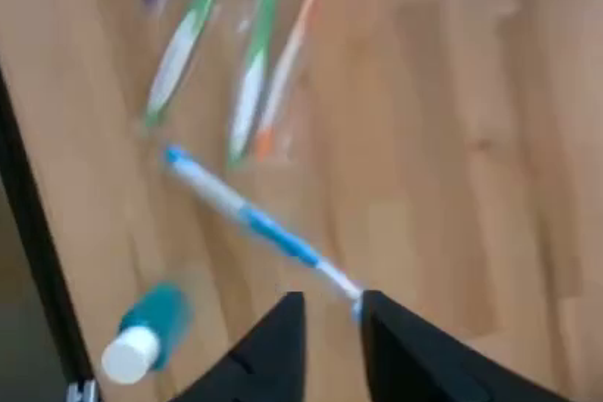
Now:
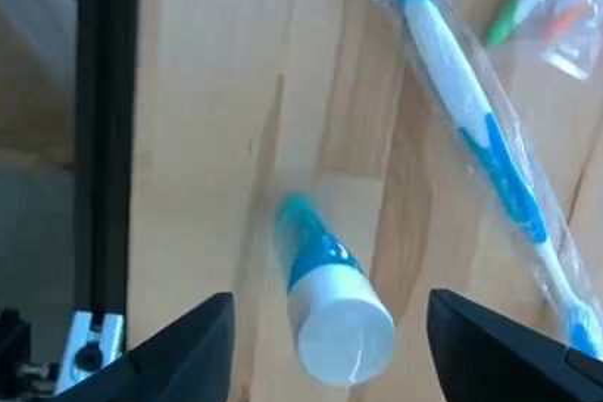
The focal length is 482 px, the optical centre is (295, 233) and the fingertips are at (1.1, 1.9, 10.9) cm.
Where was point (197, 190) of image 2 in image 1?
[108, 296]
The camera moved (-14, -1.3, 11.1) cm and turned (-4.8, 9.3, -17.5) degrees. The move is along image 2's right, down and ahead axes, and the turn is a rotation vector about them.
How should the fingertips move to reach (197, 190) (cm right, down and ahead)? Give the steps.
Match in image 1: (108, 296)
Lens distortion: small
With the camera's turn undone = (108, 296) rotated by (4.8, -9.3, 17.5) degrees = (8, 183)
Disparity in x = 8 - 197 = -189 px
Pixels from centre = 8 - 295 = -287 px
Depth = (focal length × move right - pixels from centre × move ahead) / disparity = (482 × (-14) - (-287) × 11.1) / (-189) = (-6748 - (-3185.7)) / (-189) = -3562.3 / (-189) = 18.8 cm
Right of the camera = (x - centre x) × depth / focal length = (197 - 295) × 18.8 / 482 = -3.8 cm
Down from the camera = (y - centre y) × depth / focal length = (190 - 233) × 18.8 / 482 = -1.7 cm
From the fingertips = (right, down, depth) - fingertips = (-3.8, -1.7, 18.8) - (1.1, 1.9, 10.9) = (-4.9, -3.6, 7.9) cm
Is that point where the fingertips would close? no
